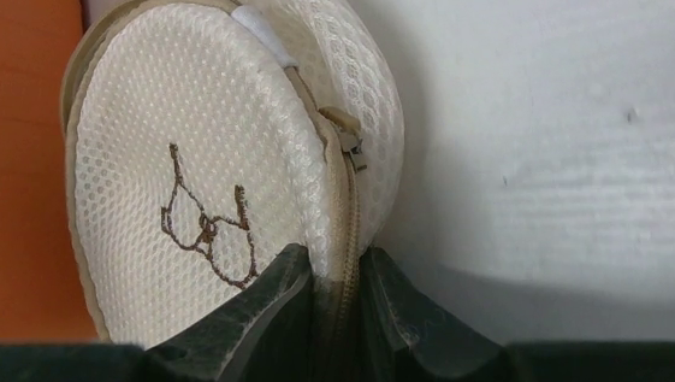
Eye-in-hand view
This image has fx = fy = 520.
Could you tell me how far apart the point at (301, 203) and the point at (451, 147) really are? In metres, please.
0.040

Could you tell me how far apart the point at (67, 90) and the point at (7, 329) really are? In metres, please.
0.103

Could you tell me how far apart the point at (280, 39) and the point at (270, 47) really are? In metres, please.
0.007

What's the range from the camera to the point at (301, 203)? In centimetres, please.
12.9

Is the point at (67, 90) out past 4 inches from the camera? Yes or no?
yes

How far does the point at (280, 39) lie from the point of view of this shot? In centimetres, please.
14.6

